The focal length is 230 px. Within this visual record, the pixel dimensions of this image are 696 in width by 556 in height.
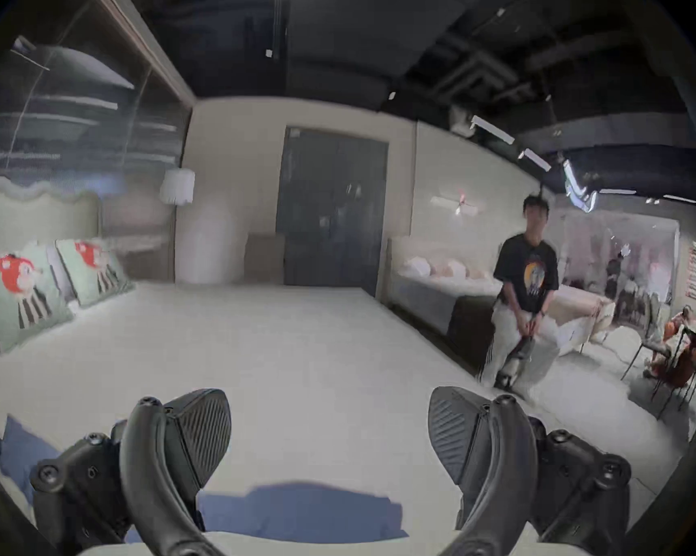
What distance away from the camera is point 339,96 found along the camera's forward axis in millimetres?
2512

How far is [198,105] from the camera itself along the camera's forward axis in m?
2.171

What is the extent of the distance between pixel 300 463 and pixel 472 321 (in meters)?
1.672

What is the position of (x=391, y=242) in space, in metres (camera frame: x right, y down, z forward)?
(0.591, -0.490, 3.097)

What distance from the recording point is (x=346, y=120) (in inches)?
108.47

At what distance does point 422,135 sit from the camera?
10.006 ft

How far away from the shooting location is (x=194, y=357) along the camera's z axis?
0.501 meters

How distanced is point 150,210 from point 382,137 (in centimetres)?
312.2

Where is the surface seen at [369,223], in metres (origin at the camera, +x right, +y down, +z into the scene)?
(0.303, -0.747, 3.124)

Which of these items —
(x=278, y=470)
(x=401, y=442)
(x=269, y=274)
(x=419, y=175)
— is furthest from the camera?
(x=419, y=175)

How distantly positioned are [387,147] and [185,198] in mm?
2692

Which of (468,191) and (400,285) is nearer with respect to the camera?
(400,285)

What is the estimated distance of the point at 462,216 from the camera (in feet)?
11.364

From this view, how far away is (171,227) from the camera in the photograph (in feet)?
7.490

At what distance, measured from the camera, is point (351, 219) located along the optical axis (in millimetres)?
3049

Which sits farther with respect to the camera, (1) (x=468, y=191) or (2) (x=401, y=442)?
(1) (x=468, y=191)

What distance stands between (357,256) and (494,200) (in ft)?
9.481

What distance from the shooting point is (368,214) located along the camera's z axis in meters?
3.096

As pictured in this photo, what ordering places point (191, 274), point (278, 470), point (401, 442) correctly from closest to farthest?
point (278, 470), point (401, 442), point (191, 274)

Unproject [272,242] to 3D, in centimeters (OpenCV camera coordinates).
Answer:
(-70.2, -32.9, 204.6)

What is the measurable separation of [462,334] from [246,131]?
11.045ft

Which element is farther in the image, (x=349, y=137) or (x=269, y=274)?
(x=349, y=137)

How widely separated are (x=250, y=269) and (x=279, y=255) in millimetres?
294
